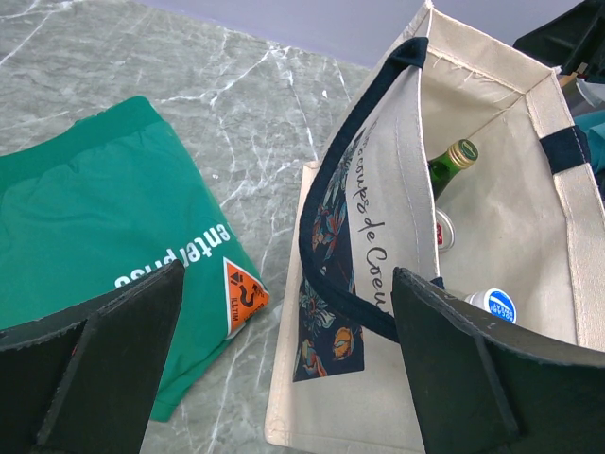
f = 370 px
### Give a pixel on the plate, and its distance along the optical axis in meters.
Not in the image

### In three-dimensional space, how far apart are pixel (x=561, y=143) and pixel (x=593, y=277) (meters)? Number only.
0.118

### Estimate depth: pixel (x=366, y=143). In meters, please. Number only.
0.268

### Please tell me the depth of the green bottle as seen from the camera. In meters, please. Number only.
0.366

